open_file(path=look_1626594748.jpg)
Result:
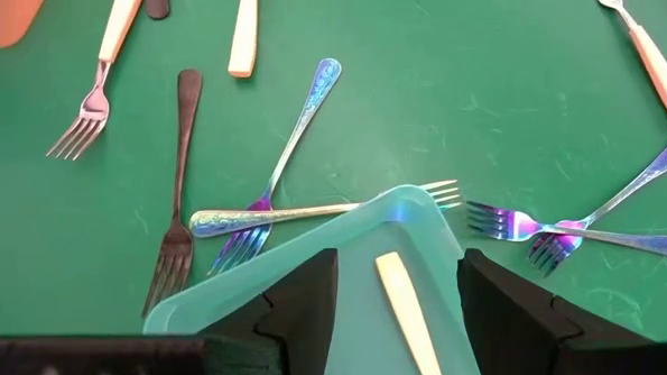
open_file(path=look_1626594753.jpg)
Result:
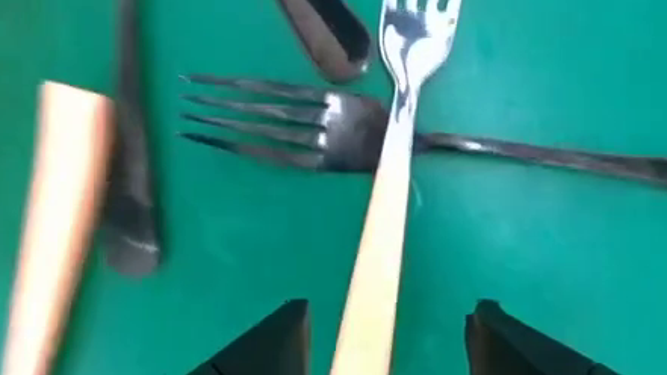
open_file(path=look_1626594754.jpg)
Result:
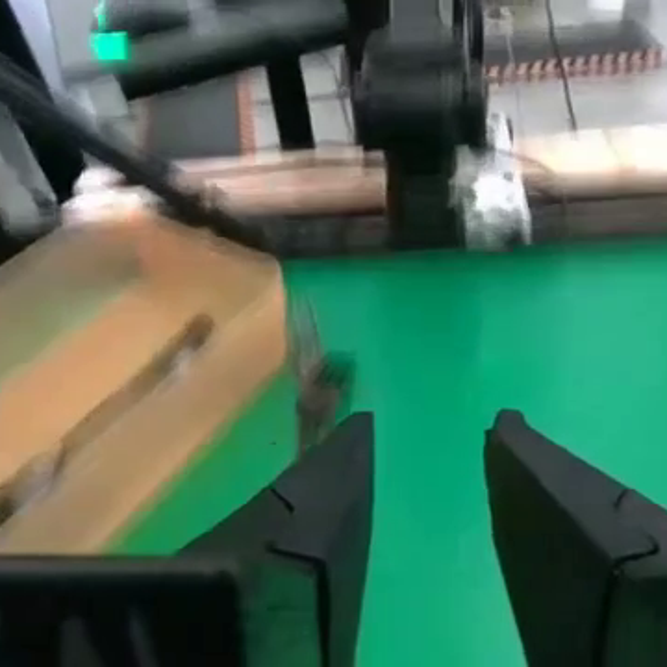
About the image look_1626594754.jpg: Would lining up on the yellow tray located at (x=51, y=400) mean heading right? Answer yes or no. no
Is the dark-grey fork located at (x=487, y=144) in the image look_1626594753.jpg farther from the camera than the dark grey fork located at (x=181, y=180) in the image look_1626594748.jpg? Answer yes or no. no
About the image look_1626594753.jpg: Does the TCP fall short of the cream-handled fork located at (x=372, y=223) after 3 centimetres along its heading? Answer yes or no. yes
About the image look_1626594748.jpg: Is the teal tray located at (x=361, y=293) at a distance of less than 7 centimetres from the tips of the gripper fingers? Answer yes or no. no
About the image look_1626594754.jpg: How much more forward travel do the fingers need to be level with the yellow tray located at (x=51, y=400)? 27.2 centimetres
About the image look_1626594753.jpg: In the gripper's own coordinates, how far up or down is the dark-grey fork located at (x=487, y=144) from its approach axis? 2.9 centimetres up
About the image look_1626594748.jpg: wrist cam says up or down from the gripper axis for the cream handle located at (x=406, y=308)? down
